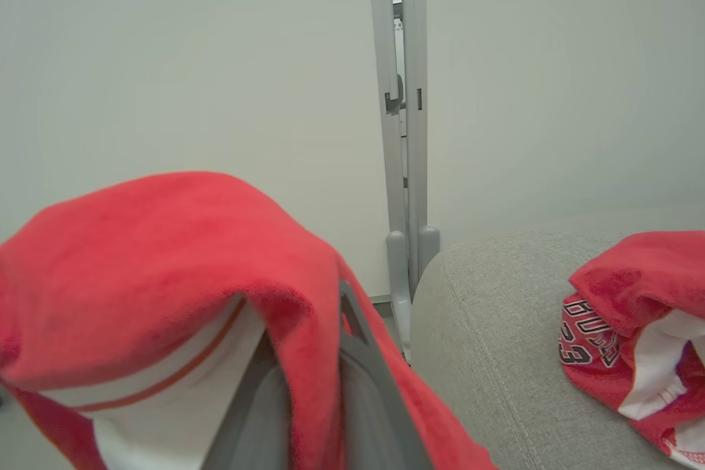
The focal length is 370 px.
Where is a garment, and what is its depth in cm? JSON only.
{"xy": [674, 311], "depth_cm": 20.4}
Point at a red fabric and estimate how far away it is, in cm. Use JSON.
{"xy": [128, 262], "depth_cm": 8.4}
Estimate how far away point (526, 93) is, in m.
0.619
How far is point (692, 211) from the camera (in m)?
0.407
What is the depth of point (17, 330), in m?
0.090
